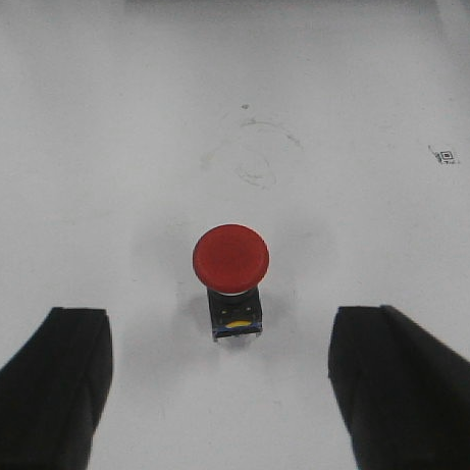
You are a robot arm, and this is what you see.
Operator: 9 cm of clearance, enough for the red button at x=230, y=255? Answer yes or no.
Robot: Yes.
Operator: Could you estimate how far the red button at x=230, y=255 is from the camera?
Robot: Around 9.8 in.
